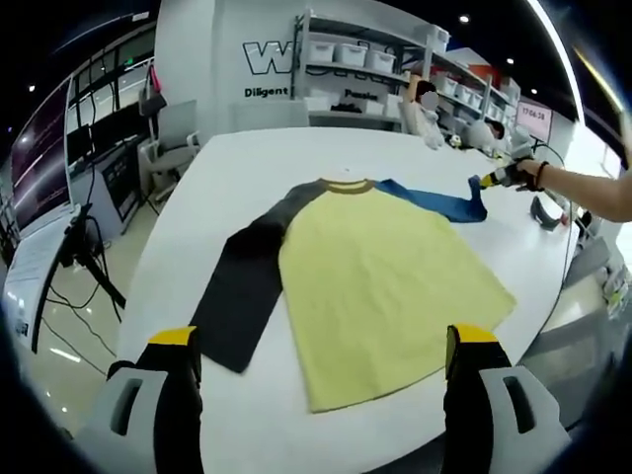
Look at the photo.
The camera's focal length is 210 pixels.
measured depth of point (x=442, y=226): 38.6cm
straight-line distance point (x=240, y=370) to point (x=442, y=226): 43.1cm
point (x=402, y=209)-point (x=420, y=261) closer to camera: point (x=420, y=261)
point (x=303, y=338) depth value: 21.3cm
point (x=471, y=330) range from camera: 7.9cm
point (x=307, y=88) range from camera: 191.0cm
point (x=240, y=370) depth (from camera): 17.5cm
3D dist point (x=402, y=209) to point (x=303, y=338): 33.2cm
